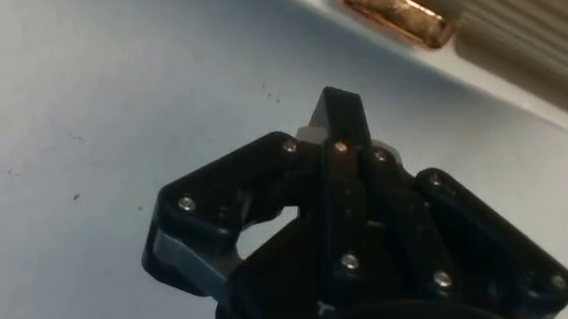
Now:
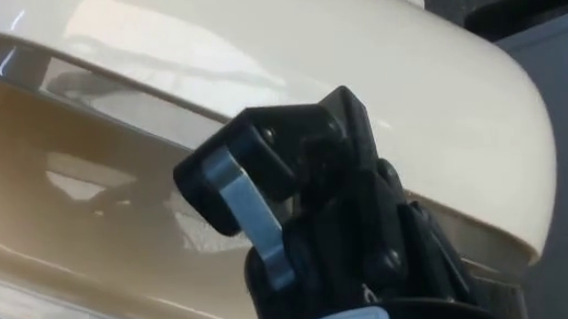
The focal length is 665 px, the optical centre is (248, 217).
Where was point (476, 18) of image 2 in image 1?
out of view
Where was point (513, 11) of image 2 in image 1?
out of view
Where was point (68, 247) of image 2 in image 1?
out of view
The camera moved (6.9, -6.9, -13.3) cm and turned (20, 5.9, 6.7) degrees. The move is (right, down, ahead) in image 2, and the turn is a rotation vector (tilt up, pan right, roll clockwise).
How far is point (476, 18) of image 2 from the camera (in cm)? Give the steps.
Match in image 1: out of view, so can't triangulate
Depth by eye ≈ 153.5 cm
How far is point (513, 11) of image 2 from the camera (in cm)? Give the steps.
Match in image 1: out of view, so can't triangulate
Depth by eye ≈ 149.2 cm
